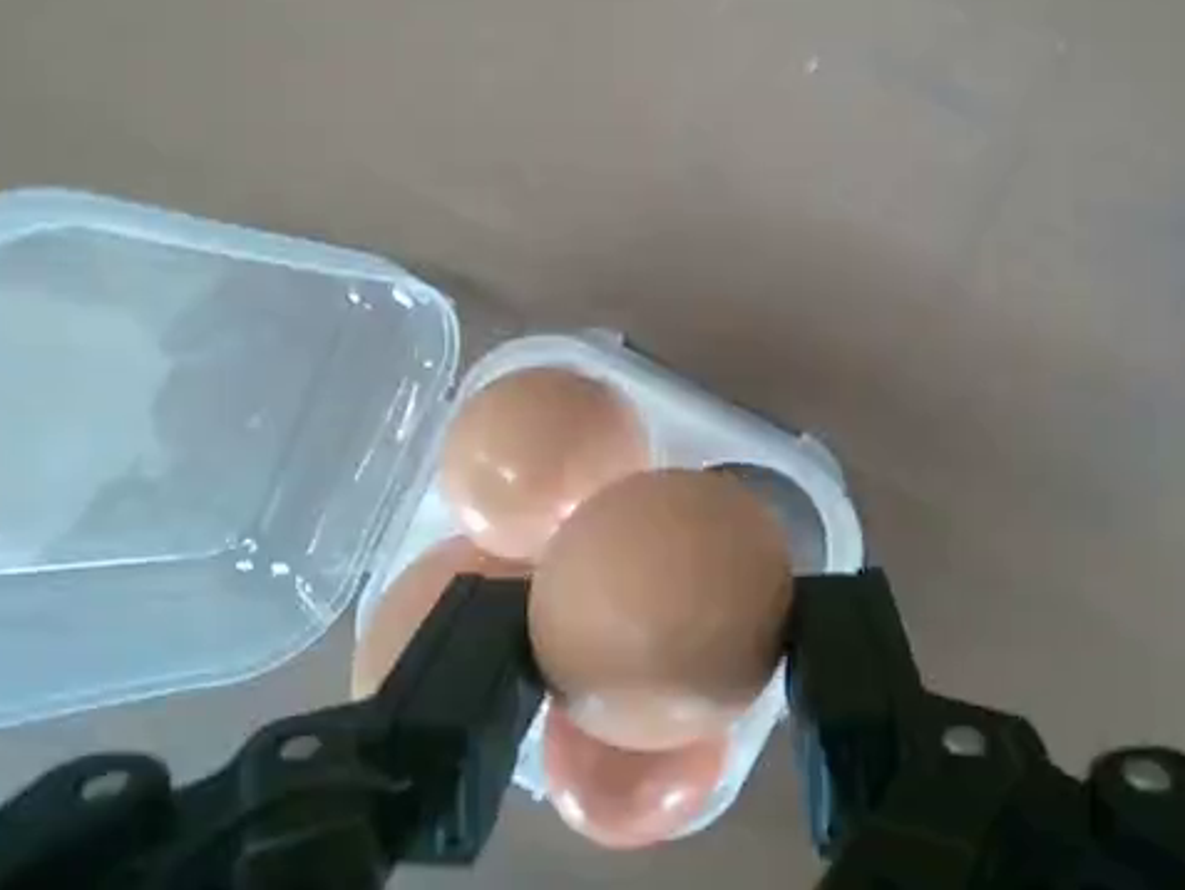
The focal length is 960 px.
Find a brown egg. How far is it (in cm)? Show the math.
Pixel: (659, 590)
Edge pixels: (660, 471), (660, 749)
Size in the image = 749 - 471 = 278 px
Real size: about 3.6 cm
Depth = focal length * real size / size in the image = 960 * 3.6 / 278 = 12.4 cm
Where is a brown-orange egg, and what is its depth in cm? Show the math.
Pixel: (619, 796)
Edge pixels: (544, 770), (706, 797)
Size in the image = sqrt((706 - 544)^2 + (797 - 770)^2) = 164 px
Real size: about 3.7 cm
Depth = focal length * real size / size in the image = 960 * 3.7 / 164 = 21.7 cm
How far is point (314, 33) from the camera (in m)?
0.252
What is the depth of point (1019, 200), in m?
0.240
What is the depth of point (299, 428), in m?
0.227
